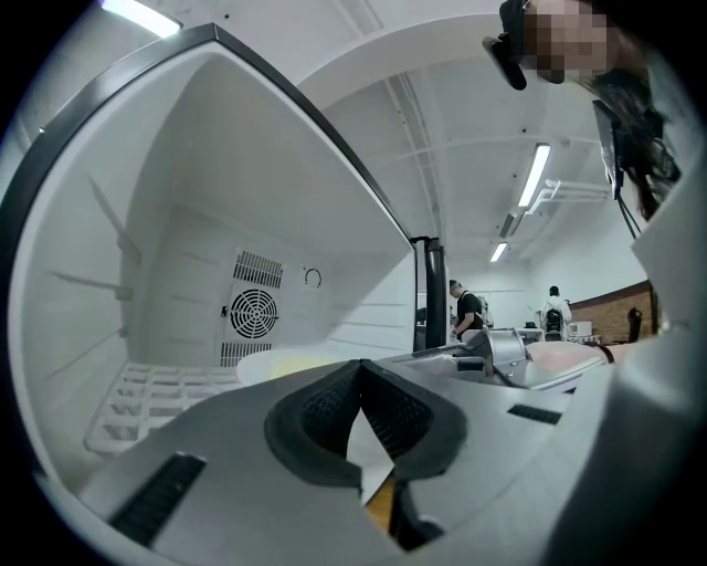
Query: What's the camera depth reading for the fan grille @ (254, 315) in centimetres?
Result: 24.2 cm
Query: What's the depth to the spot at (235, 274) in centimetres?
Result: 22.3 cm
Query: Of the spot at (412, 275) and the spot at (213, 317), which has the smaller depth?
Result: the spot at (213, 317)
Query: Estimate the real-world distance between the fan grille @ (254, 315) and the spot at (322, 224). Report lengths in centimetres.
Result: 17.8 cm
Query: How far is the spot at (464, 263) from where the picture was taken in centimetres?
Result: 451.8 cm
